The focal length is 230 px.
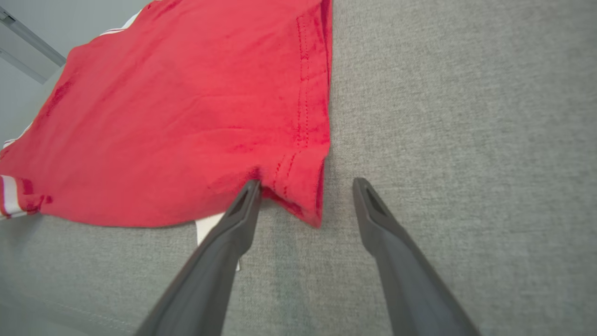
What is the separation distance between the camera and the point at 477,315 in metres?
0.079

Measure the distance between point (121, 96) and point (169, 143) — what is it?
0.105m

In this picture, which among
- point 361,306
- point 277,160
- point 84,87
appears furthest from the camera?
point 84,87

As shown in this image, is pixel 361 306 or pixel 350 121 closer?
pixel 361 306

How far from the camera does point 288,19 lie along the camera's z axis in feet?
0.552

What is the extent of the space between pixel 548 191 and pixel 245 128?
0.137 meters

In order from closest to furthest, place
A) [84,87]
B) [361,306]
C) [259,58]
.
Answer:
[361,306] → [259,58] → [84,87]

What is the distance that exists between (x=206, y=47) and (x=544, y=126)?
0.716ft

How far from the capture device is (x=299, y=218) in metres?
0.110

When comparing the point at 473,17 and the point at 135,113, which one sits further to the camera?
the point at 135,113

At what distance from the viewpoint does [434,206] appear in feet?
0.305

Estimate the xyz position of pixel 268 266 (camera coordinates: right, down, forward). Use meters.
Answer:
(-0.015, 0.049, 0.111)

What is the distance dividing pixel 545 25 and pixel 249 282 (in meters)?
0.190

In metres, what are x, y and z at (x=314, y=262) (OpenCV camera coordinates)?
(0.006, 0.044, 0.104)

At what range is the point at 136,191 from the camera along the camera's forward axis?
0.154m

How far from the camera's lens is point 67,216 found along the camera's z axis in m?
0.176

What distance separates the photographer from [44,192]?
7.88 inches

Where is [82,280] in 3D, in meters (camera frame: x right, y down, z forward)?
(-0.160, 0.084, 0.160)

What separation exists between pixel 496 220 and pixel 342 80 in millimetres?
97

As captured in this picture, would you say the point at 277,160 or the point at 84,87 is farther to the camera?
the point at 84,87

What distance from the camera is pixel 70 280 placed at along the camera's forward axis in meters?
0.166

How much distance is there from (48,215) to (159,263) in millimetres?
159

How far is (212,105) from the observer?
147 mm
